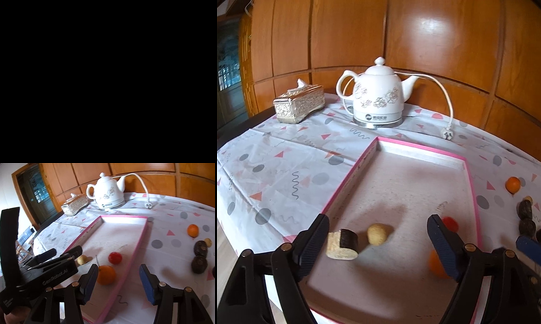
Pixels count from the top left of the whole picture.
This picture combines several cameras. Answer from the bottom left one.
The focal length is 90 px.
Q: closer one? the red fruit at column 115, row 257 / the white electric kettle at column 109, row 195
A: red fruit
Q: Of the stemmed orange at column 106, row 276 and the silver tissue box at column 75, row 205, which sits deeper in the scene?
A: silver tissue box
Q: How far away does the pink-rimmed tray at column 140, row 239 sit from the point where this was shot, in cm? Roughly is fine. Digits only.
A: 22
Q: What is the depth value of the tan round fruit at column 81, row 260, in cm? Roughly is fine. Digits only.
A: 22
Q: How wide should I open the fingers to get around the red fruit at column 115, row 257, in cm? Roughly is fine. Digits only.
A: 3
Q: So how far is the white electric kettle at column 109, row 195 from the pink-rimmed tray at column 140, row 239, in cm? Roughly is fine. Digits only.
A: 30
